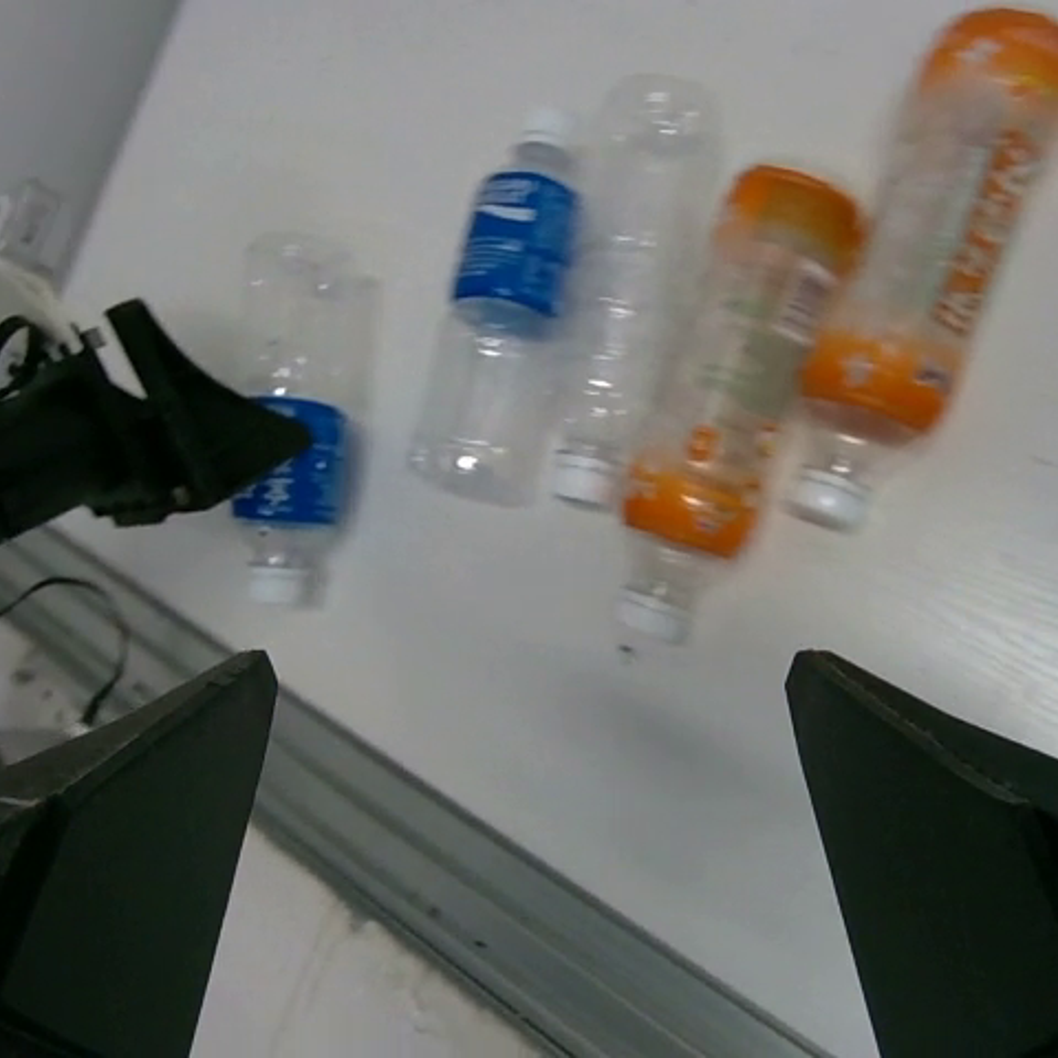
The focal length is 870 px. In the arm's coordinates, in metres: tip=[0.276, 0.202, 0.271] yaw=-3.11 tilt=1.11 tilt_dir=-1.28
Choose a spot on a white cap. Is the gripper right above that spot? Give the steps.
White cap: at (825, 497)
Where the gripper would land: (814, 698)
Error right in the image ≈ 0.018 m
Error up in the image ≈ 0.083 m
Image right, in the arm's axes = (cos(yaw), sin(yaw)) = (cos(-3.11), sin(-3.11)) = (-1.000, -0.032)
Image up, in the arm's axes = (-sin(yaw), cos(yaw)) = (0.032, -1.000)
Move = error right · image right + error up · image up = 0.018 · (-1.000, -0.032) + 0.083 · (0.032, -1.000) = (-0.015, -0.084) m
New position = tip + move = (0.276, 0.202) + (-0.015, -0.084) = (0.261, 0.118) m
Distance to move = √((-0.015)² + (-0.084)²) = 0.085 m
Lined up (within 0.02 m)? 0.085 ≥ 0.02, so no
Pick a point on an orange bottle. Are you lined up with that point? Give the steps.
Orange bottle: at (997, 82)
Where the gripper would land: (814, 698)
Error right in the image ≈ 0.101 m
Error up in the image ≈ 0.243 m
Image right, in the arm's axes = (cos(yaw), sin(yaw)) = (cos(-3.11), sin(-3.11)) = (-1.000, -0.032)
Image up, in the arm's axes = (-sin(yaw), cos(yaw)) = (0.032, -1.000)
Move = error right · image right + error up · image up = 0.101 · (-1.000, -0.032) + 0.243 · (0.032, -1.000) = (-0.093, -0.246) m
New position = tip + move = (0.276, 0.202) + (-0.093, -0.246) = (0.183, -0.044) m
Distance to move = √((-0.093)² + (-0.246)²) = 0.263 m
Lined up (within 0.02 m)? 0.263 ≥ 0.02, so no
